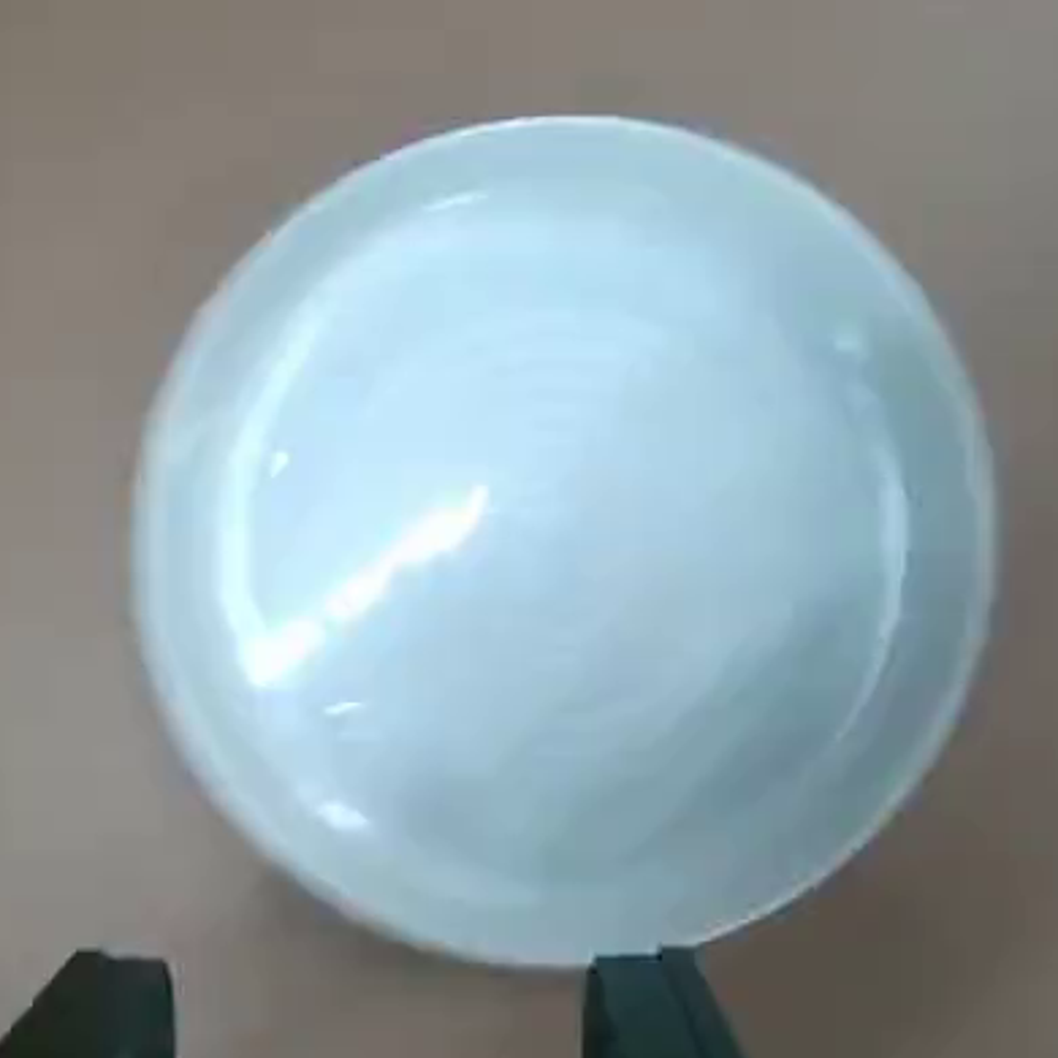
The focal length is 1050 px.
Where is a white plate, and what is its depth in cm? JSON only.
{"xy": [568, 530], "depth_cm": 24.8}
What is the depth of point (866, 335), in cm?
23.5
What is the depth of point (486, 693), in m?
0.250
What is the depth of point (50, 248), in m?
0.253
